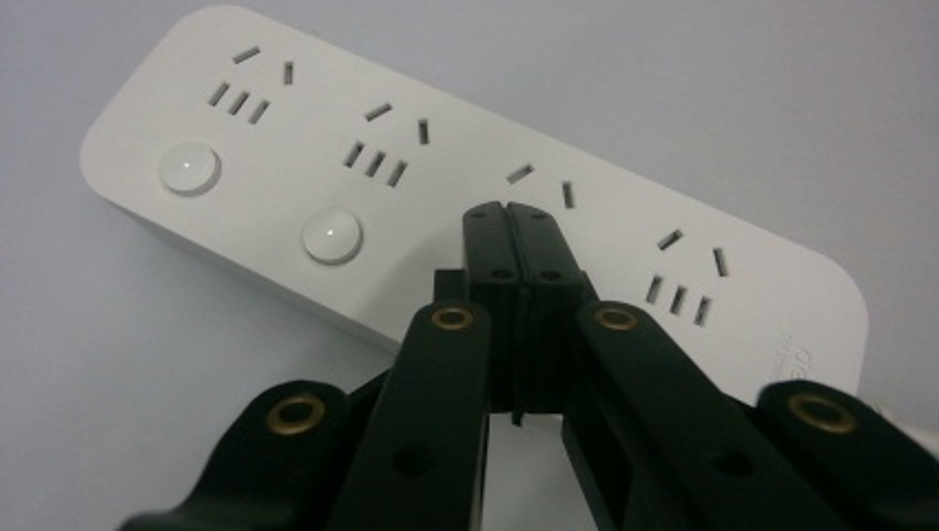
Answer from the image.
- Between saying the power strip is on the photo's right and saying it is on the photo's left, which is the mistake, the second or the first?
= the first
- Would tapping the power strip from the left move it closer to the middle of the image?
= yes
